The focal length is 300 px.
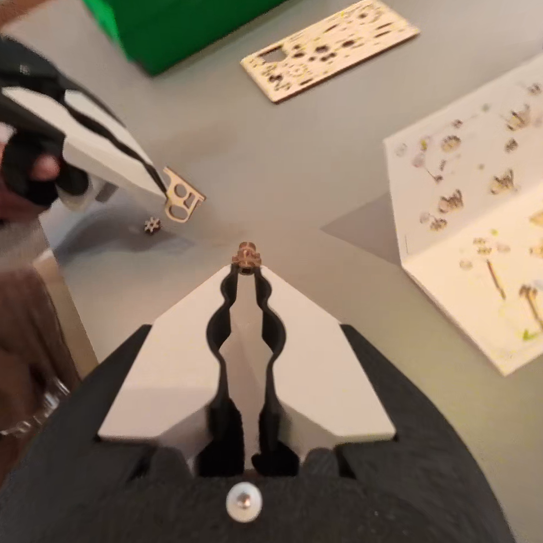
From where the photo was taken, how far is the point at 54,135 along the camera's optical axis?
0.171m

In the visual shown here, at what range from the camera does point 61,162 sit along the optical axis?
0.191 metres

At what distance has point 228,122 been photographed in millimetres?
322

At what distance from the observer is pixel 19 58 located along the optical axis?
19.4cm

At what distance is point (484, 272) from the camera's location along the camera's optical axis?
212 mm

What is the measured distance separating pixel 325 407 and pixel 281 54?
401 mm

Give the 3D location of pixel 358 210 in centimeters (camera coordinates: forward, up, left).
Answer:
(25.2, 4.7, -6.9)

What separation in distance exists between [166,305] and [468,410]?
0.705 ft

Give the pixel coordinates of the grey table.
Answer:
[278, 174]

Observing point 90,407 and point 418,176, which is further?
point 418,176

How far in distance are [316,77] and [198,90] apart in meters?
0.132

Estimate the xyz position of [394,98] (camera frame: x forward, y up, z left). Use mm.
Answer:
(306, 160, -114)

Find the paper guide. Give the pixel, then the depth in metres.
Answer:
(492, 236), 0.224 metres

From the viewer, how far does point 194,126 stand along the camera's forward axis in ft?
1.071

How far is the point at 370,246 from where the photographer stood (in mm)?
235

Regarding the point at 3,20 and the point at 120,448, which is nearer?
the point at 120,448

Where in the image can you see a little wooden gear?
(247, 253)

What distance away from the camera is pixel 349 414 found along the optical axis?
66 mm

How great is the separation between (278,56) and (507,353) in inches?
14.36

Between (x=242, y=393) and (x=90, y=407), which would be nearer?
(x=90, y=407)
